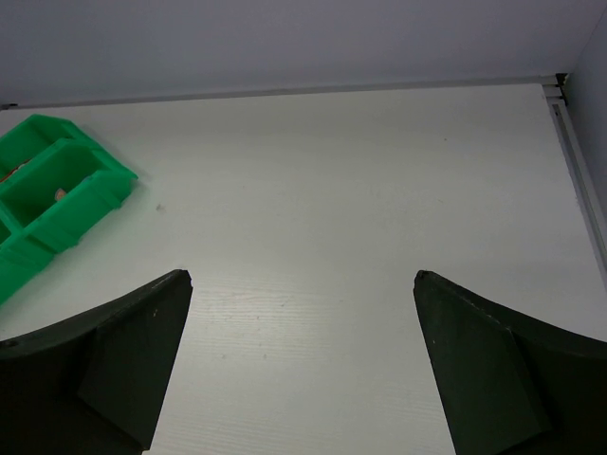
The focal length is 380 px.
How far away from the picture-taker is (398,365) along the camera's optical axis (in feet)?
1.41

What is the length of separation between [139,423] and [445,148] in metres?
0.57

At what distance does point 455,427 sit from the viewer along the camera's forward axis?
0.359 feet

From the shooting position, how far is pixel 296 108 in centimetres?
67.6

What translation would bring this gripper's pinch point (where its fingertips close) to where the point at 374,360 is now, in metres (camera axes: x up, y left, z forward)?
(-0.137, -0.086, 0.286)

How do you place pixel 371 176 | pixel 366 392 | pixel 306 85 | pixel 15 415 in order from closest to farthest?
pixel 15 415 < pixel 366 392 < pixel 371 176 < pixel 306 85

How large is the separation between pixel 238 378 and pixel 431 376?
0.22 metres

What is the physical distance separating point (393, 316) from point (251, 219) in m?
0.25

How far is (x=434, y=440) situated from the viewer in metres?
0.39

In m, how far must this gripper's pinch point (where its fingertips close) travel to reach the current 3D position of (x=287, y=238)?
0.39

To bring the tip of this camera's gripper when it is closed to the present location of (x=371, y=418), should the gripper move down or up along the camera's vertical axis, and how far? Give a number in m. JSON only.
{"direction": "down", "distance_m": 0.189}

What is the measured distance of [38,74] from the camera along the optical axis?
77.5 cm

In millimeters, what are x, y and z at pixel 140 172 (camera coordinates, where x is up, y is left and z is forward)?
(94, 281, 656)

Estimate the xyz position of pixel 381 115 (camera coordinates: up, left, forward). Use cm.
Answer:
(18.8, -13.8, 63.3)

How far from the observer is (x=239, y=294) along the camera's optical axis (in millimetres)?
506

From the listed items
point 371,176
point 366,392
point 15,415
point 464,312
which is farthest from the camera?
point 371,176

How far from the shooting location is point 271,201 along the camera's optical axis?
22.74 inches

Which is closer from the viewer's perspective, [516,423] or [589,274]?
[516,423]

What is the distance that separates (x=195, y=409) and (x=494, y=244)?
1.399 ft

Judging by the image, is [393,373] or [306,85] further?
[306,85]

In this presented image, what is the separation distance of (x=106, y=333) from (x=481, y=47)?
0.71 metres

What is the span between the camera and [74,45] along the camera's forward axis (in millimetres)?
704

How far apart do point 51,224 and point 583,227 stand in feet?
2.41

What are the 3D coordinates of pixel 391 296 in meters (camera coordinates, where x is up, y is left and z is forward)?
(-0.089, -0.115, 0.471)

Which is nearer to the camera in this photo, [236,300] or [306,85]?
[236,300]

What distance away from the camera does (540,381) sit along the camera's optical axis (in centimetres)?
7.0

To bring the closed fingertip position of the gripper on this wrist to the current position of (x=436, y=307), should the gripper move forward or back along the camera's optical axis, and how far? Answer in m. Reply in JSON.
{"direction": "back", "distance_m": 0.025}
